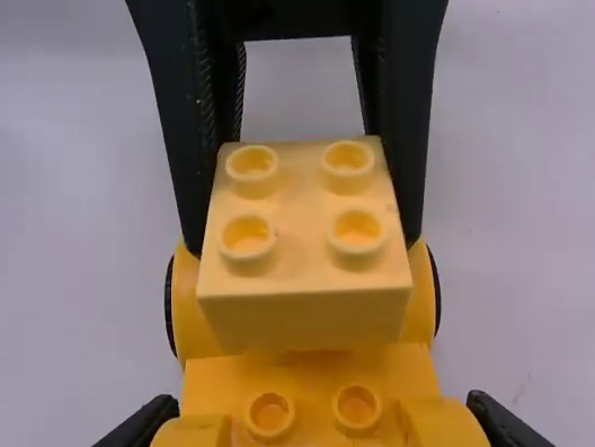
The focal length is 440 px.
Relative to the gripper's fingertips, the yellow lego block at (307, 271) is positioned 0.2 cm to the left, 3.9 cm up and 0.7 cm back.
